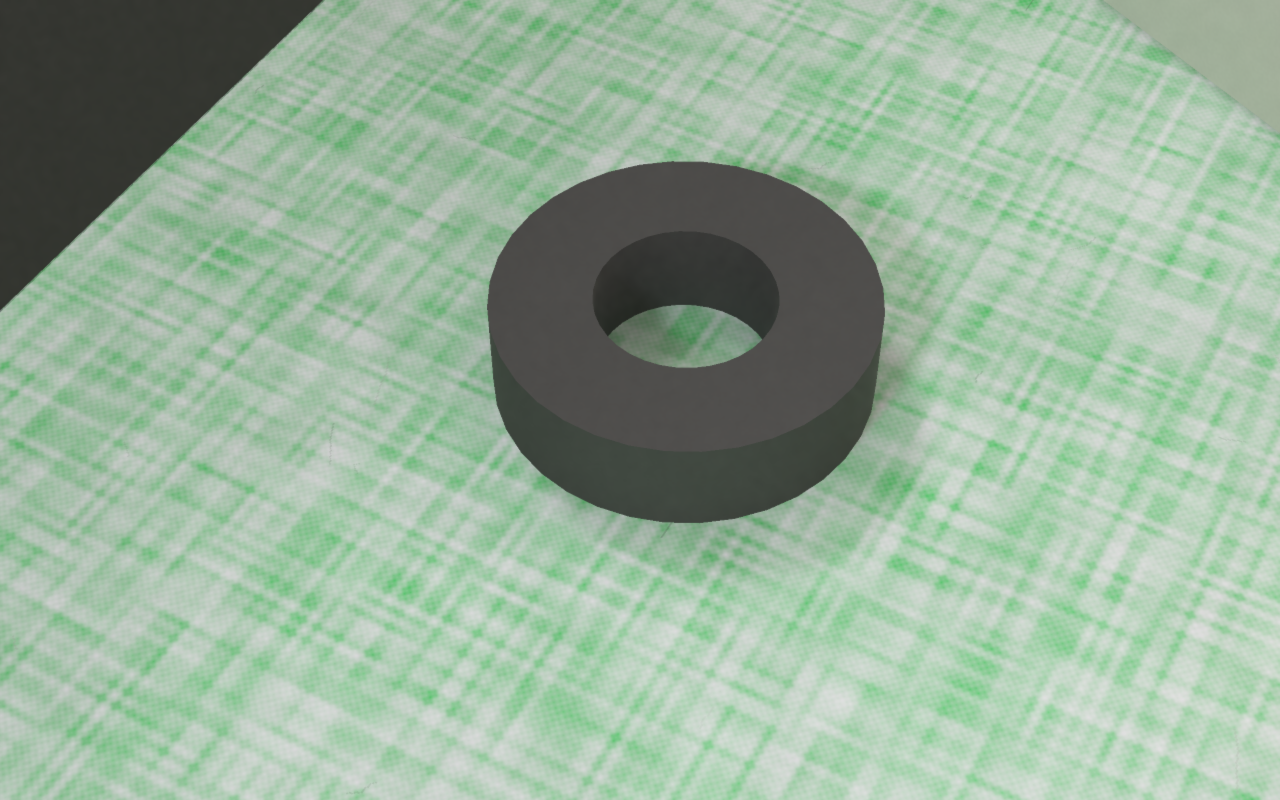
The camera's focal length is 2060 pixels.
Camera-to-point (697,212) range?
Approx. 36.6 centimetres
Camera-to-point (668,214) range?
Approx. 36.6 centimetres
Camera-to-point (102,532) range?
Approx. 34.4 centimetres
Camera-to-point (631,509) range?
Approx. 34.4 centimetres
